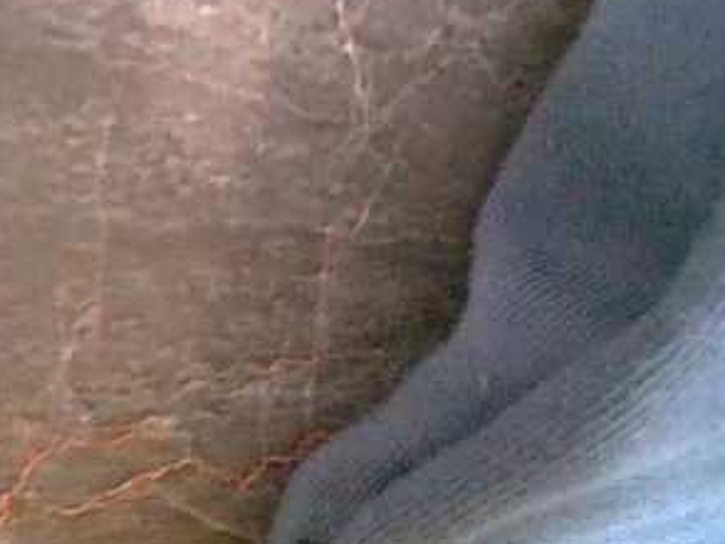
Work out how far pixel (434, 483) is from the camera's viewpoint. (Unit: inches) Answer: The camera is 2.9 in from pixel (434, 483).
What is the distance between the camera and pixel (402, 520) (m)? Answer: 0.074 m.
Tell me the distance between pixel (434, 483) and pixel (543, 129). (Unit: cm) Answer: I'd say 2.9 cm.
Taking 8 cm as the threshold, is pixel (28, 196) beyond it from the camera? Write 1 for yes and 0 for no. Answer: 0
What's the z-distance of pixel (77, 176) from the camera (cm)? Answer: The camera is 6.2 cm from pixel (77, 176).
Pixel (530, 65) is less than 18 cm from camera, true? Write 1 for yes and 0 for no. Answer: 1
